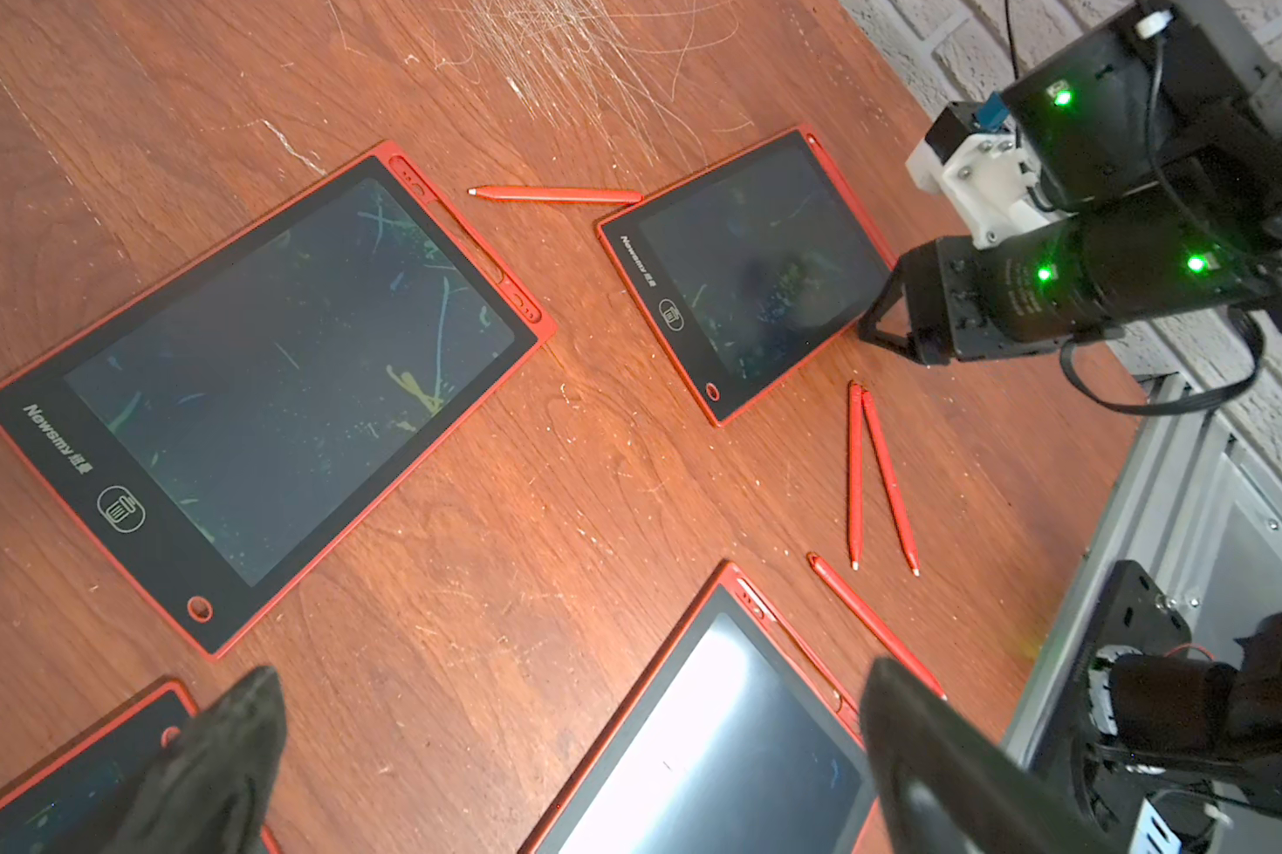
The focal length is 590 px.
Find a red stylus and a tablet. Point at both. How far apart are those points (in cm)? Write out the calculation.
Red stylus: at (880, 445), depth ≈ 39.4 cm
Tablet: at (234, 415), depth ≈ 27.5 cm
Offset in the image plane ≈ 36.5 cm
Depth offset = 39.4 - 27.5 = 11.9 cm
Straight-line distance = sqrt(offset in the image plane^2 + depth offset^2) = sqrt(36.5^2 + 11.9^2) = 38.4 cm
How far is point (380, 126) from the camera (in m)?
0.344
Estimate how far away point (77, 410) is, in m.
0.256
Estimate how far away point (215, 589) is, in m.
0.254
